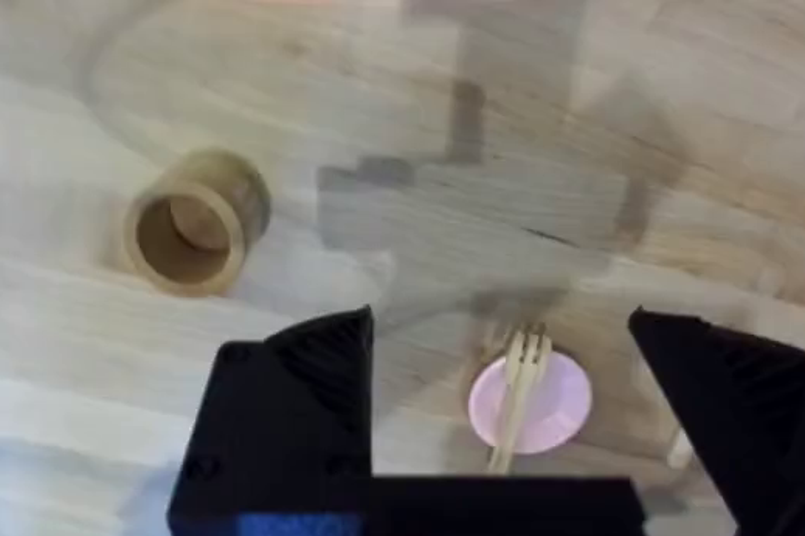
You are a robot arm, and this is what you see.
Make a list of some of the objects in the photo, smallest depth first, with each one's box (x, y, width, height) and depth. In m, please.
1. brown wooden cup: [124, 150, 147, 146]; 0.315 m
2. wooden fork: [489, 324, 63, 150]; 0.350 m
3. pink plate: [468, 352, 125, 102]; 0.373 m

